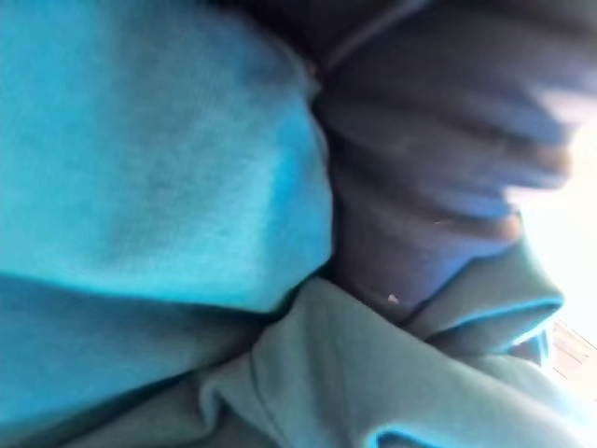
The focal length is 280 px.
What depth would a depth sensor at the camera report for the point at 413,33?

about 4.1 cm

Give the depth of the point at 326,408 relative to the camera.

about 6.0 cm

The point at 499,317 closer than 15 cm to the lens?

yes

